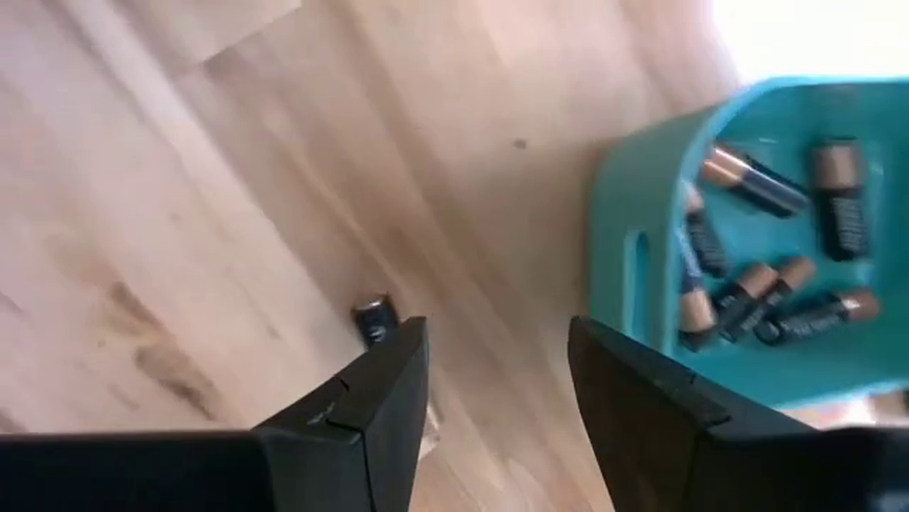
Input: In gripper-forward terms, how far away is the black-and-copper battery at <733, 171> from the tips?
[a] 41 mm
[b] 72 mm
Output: [b]
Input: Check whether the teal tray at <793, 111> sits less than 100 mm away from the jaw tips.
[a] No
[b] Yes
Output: [a]
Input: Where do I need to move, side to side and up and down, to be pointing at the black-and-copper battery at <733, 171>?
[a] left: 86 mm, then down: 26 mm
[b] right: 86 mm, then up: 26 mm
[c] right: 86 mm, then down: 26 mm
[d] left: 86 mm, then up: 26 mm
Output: [b]
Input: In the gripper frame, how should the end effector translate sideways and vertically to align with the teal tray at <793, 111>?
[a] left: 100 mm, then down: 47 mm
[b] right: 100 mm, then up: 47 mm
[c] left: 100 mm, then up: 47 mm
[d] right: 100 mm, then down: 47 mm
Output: [b]
